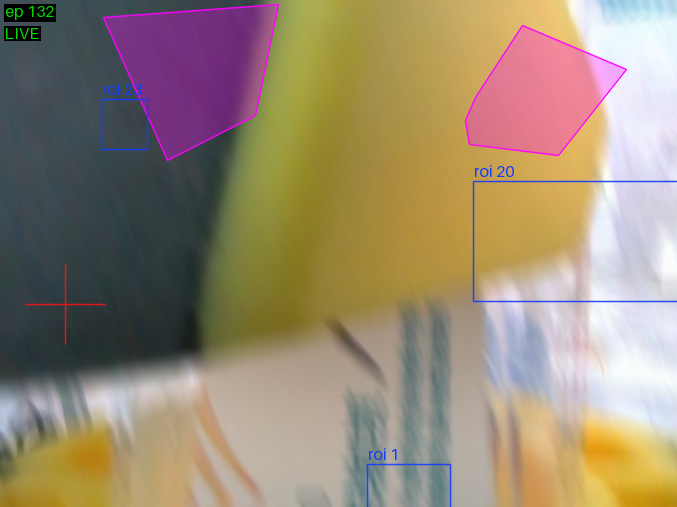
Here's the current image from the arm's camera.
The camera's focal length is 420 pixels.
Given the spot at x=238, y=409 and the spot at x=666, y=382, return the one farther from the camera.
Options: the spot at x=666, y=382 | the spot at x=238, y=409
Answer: the spot at x=666, y=382
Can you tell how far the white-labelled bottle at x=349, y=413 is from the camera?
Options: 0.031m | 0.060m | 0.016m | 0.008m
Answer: 0.060m
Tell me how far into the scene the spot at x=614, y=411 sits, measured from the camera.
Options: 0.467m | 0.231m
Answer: 0.231m
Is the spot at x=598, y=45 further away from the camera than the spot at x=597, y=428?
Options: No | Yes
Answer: Yes
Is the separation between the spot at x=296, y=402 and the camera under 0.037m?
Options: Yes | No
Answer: No
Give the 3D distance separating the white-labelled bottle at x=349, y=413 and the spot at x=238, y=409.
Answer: 0.016m.
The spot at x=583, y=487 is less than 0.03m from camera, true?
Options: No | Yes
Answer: No
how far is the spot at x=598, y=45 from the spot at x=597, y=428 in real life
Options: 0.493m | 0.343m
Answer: 0.493m
